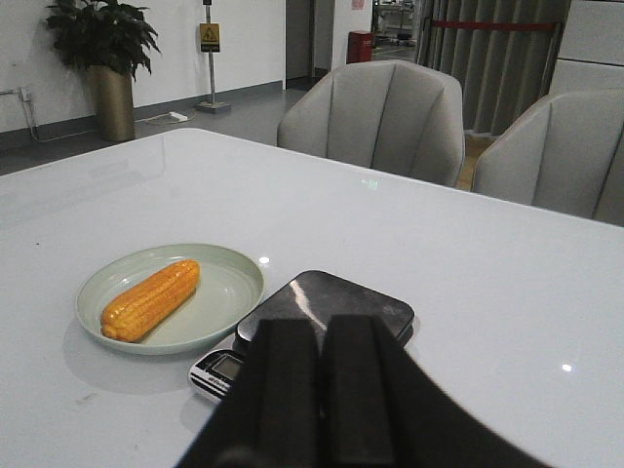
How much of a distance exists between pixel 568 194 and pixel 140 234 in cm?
87.2

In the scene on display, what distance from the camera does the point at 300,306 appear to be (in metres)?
0.483

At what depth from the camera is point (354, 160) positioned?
127.8 centimetres

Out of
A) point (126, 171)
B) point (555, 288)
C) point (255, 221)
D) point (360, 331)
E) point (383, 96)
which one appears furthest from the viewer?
point (383, 96)

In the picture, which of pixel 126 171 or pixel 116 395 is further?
pixel 126 171

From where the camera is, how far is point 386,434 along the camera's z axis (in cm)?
7.8

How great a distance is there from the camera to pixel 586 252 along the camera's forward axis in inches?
26.94

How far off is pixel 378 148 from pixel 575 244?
630 millimetres

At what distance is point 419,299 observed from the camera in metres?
0.565

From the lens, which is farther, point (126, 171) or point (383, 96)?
point (383, 96)

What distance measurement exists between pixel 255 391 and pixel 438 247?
24.90 inches

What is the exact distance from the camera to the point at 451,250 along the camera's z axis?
67.8 cm

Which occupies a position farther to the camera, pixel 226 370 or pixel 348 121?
pixel 348 121

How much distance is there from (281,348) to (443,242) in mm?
634

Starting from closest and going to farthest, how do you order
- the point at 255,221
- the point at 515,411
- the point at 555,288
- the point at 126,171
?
the point at 515,411
the point at 555,288
the point at 255,221
the point at 126,171

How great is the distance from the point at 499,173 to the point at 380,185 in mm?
316

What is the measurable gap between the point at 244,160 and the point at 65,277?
1.577 ft

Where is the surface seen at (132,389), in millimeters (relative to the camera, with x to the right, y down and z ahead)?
(-157, 148, 428)

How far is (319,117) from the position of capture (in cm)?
125.5

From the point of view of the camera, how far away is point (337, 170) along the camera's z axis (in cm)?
96.3

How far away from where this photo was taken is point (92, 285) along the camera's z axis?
1.737 ft

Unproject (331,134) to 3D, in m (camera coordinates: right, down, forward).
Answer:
(0.060, -0.235, 1.271)

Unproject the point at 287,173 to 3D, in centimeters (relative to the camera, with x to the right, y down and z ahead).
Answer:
(-4.3, -9.7, 93.7)
